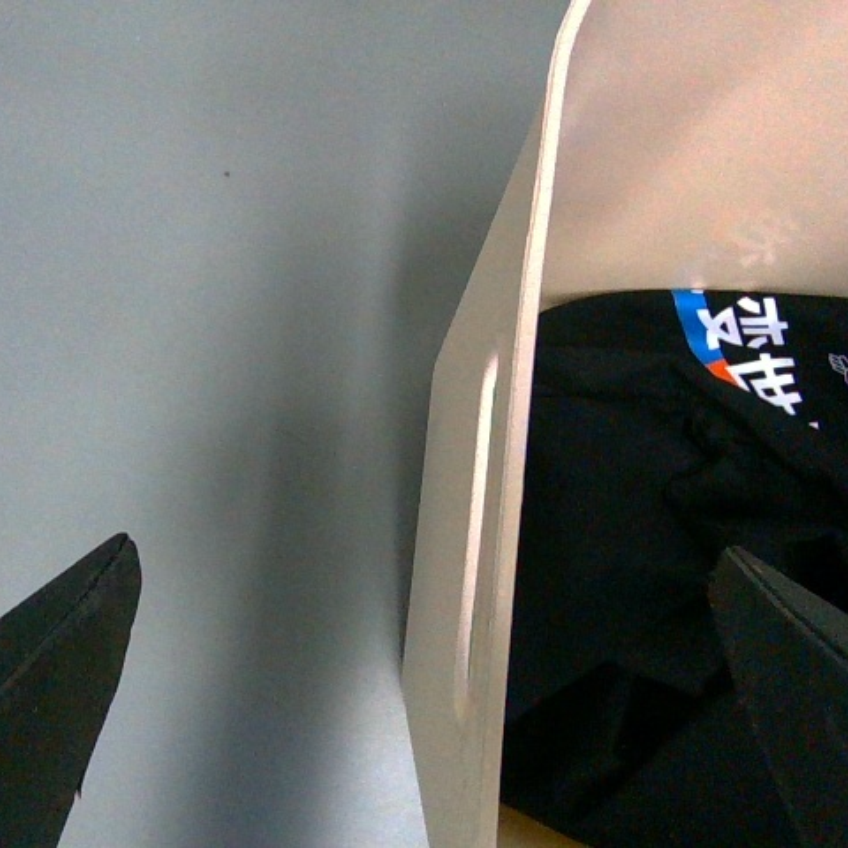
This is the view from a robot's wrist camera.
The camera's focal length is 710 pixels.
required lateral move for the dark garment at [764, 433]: right
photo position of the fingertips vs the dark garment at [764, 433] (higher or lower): lower
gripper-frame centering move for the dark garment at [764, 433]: 5.7 inches to the right, then 2.6 inches down
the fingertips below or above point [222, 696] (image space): above
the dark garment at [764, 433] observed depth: 10.5 inches
